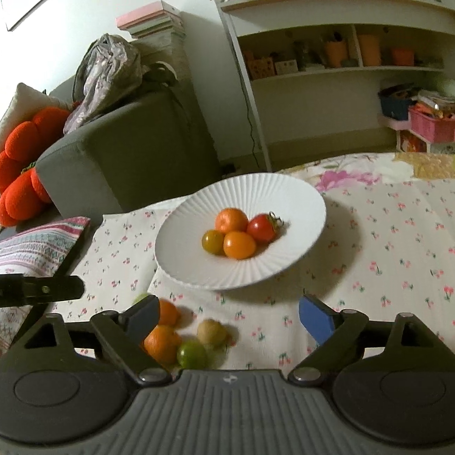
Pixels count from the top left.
Question: I'd like to know the width of the olive-yellow tomato @ x=213, y=242. Use a full sentence.
Answer: The span of the olive-yellow tomato @ x=213, y=242 from edge to edge is 2.6cm.

Question: What depth would a depth sensor at the camera report for the red tomato @ x=262, y=228? Use a full sentence.
Answer: Looking through the camera, the red tomato @ x=262, y=228 is about 29.7cm away.

Question: Hey, how wide's the red tomato @ x=262, y=228? Use a full sentence.
Answer: A gripper closing on the red tomato @ x=262, y=228 needs an opening of about 3.3cm.

Question: Could a parallel gripper set to 6cm close around the orange tomato @ x=239, y=245?
Answer: yep

Question: What's the grasp width for the mandarin @ x=231, y=221? Use a full sentence.
Answer: Width-wise, the mandarin @ x=231, y=221 comes in at 4.1cm.

Question: camera to the olive-yellow tomato @ x=213, y=242 distance pls
Use a full sentence.
Answer: The depth at the olive-yellow tomato @ x=213, y=242 is 30.4cm.

